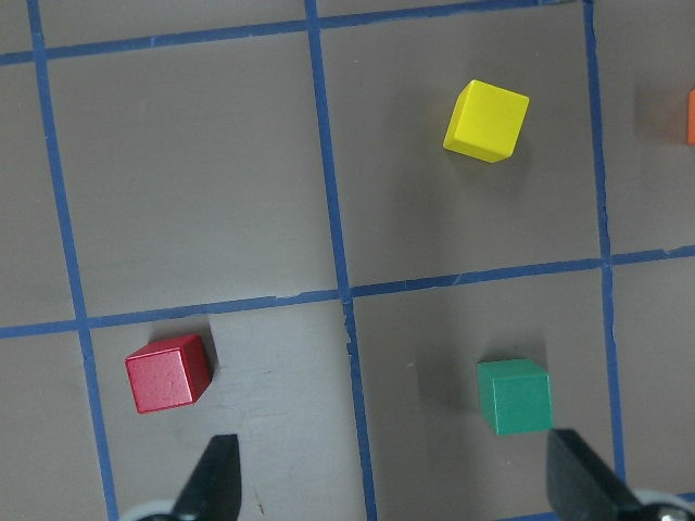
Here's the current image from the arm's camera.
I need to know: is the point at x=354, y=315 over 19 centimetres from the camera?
yes
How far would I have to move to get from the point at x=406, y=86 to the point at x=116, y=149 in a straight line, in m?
0.259 metres
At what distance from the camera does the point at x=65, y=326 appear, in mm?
452 millimetres
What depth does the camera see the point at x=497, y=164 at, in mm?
450 millimetres
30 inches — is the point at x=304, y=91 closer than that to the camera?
yes
